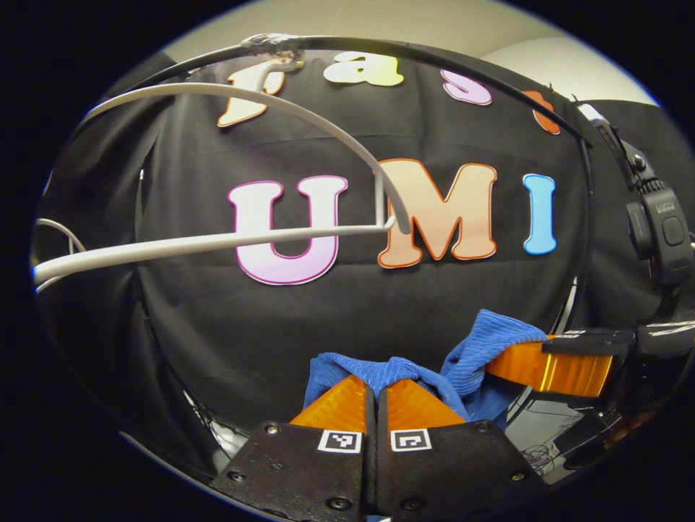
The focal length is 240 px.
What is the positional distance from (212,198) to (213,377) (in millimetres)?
576

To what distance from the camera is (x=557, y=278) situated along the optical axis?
1.662 ft

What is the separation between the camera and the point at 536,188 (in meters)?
0.493

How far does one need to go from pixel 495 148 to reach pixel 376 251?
0.487 meters

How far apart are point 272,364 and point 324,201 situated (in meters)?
0.494

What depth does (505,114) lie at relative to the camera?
47.3 cm

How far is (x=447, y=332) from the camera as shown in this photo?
55.4cm

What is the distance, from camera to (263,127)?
1.650ft

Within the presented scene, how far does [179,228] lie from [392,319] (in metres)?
0.628

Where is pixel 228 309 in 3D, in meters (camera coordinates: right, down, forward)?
(-0.306, 0.135, 0.523)

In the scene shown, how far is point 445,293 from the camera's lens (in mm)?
532

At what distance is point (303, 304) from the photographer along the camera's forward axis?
53.4 cm

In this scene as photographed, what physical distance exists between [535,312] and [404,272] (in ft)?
1.508

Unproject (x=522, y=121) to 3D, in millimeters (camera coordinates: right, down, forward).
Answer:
(573, -559, 477)

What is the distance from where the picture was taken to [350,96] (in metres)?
0.472

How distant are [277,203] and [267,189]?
0.050m

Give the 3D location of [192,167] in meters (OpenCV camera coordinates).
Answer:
(-0.450, -0.295, 0.496)

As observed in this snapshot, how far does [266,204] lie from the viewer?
531 millimetres
